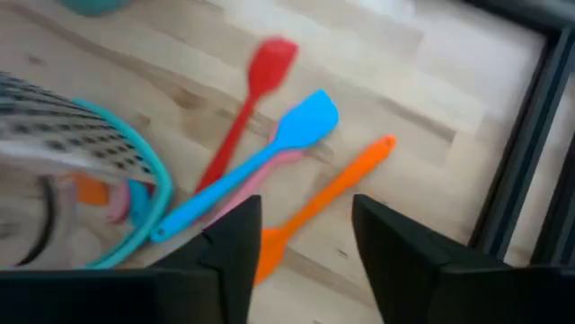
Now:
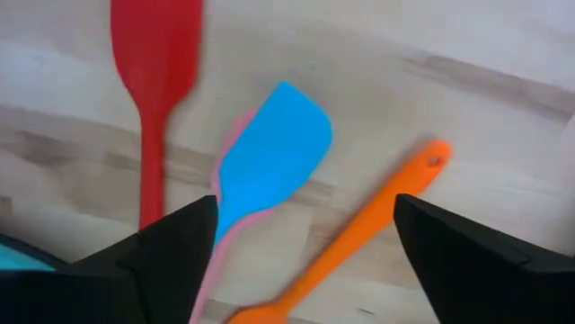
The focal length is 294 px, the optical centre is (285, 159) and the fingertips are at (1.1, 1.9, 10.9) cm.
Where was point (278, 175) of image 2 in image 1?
[308, 134]
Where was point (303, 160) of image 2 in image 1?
[322, 130]
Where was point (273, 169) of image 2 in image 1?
[306, 131]
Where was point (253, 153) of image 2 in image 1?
[297, 121]
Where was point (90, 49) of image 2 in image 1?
[234, 61]
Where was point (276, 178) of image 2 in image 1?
[306, 136]
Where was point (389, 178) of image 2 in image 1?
[363, 152]
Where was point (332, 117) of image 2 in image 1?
[339, 115]
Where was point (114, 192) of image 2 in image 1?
[212, 129]
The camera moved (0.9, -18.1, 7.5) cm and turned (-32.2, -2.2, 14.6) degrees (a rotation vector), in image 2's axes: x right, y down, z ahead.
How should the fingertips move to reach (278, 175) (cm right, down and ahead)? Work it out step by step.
Same point in image 1: (308, 134)
Lens distortion: small
With the camera's turn undone = (308, 134) rotated by (32.2, 2.2, -14.6) degrees = (293, -70)
Shift in y = -70 − 175 = -245 px
Pixels from centre = -70 − 159 = -229 px
Depth = (focal length × move down − pixels from centre × move ahead) ÷ shift = (294 × (-18.1) − (-229) × 7.5) ÷ (-245) = (-5321.4 − (-1717.5)) ÷ (-245) = -3603.9 ÷ (-245) = 14.7 cm
Right of the camera = (x − centre x) × depth ÷ focal length = (278 − 285) × 14.7 ÷ 294 = -0.3 cm
Down from the camera = (y − centre y) × depth ÷ focal length = (175 − 159) × 14.7 ÷ 294 = 0.8 cm
Offset = (right, down, depth) − fingertips = (-0.3, 0.8, 14.7) − (1.1, 1.9, 10.9) = (-1.4, -1.1, 3.8) cm
Between the fingers? no
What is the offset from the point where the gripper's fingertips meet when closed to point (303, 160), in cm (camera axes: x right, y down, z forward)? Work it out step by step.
Same point in image 1: (322, 130)
Lens distortion: small
With the camera's turn undone = (322, 130) rotated by (32.2, 2.2, -14.6) degrees = (309, -82)
Shift in y = -82 − 160 = -242 px
Pixels from centre = -82 − 159 = -241 px
Depth = (focal length × move down − pixels from centre × move ahead) ÷ shift = (294 × (-18.1) − (-241) × 7.5) ÷ (-242) = (-5321.4 − (-1807.5)) ÷ (-242) = -3513.9 ÷ (-242) = 14.5 cm
Right of the camera = (x − centre x) × depth ÷ focal length = (303 − 285) × 14.5 ÷ 294 = 0.9 cm
Down from the camera = (y − centre y) × depth ÷ focal length = (160 − 159) × 14.5 ÷ 294 = 0.0 cm
Offset = (right, down, depth) − fingertips = (0.9, 0.0, 14.5) − (1.1, 1.9, 10.9) = (-0.2, -1.9, 3.6) cm
Between the fingers? no
